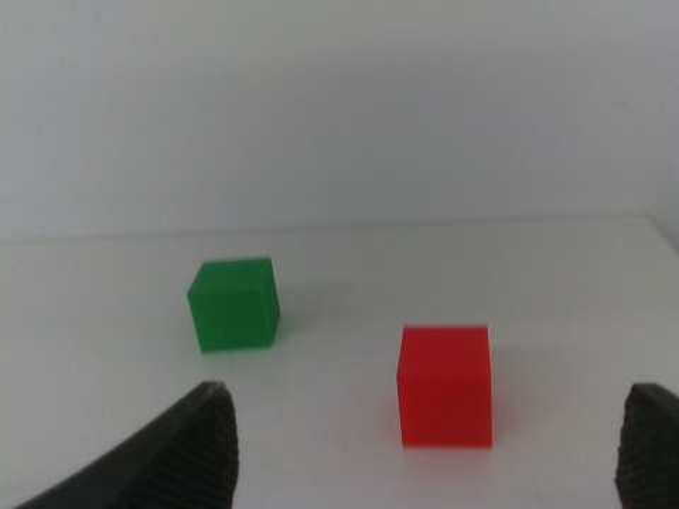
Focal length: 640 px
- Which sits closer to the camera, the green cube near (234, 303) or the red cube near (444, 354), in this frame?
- When the green cube near (234, 303) and the red cube near (444, 354) are compared by distance to the camera, the closer is the red cube.
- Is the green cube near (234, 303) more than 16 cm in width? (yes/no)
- no
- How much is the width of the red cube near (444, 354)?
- The red cube near (444, 354) has a width of 4.8 cm.
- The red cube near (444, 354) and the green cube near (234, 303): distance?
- A straight line from the red cube near (444, 354) to the green cube near (234, 303) would be 16.9 cm long.
